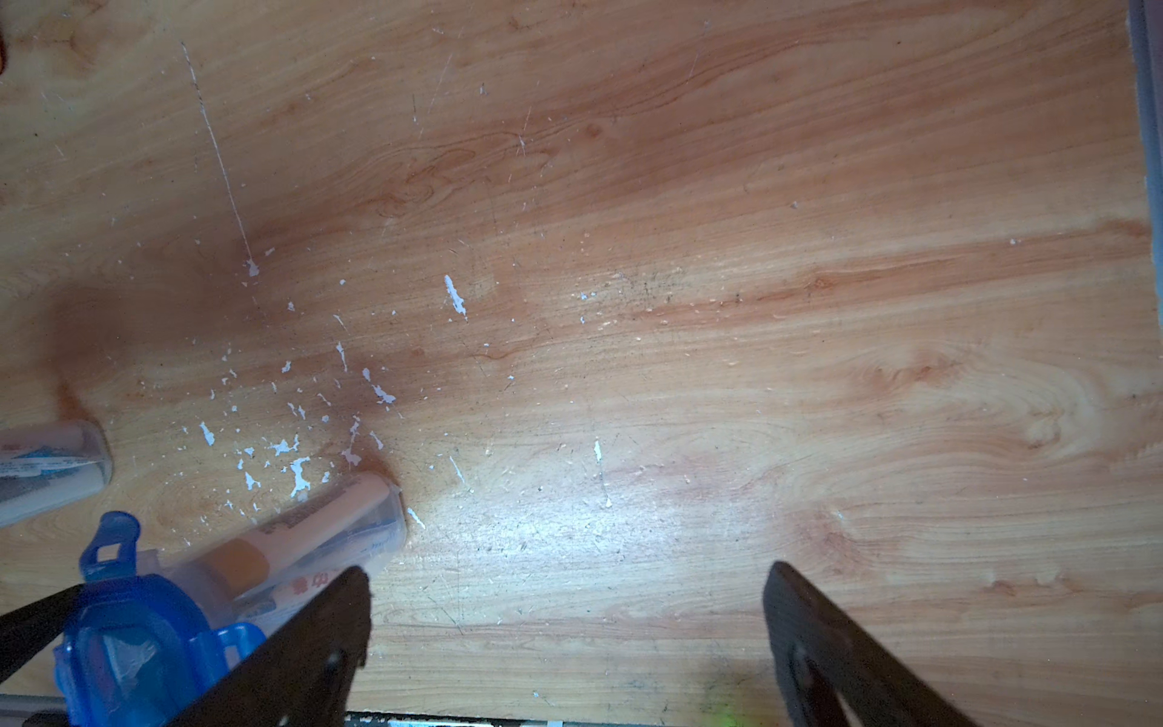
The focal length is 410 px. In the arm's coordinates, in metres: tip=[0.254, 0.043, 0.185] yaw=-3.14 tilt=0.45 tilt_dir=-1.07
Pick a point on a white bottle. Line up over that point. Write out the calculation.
White bottle: pixel (326, 510)
Where the gripper would land: (632, 420)
Offset right in the image ≈ -0.182 m
Offset up in the image ≈ -0.051 m
Image right, in the arm's axes = (cos(yaw), sin(yaw)) = (cos(-3.14), sin(-3.14)) = (-1.000, -0.002)
Image up, in the arm's axes = (-sin(yaw), cos(yaw)) = (0.002, -1.000)
Move = offset right × image right + offset up × image up = -0.182 × (-1.000, -0.002) + (-0.051) × (0.002, -1.000) = (0.182, 0.051) m
Target = tip + move = (0.254, 0.043) + (0.182, 0.051) = (0.436, 0.094) m
Length of the move = √(0.182² + 0.051²) = 0.189 m
Lined up already (within 0.02 m)? 0.189 ≥ 0.02, so no
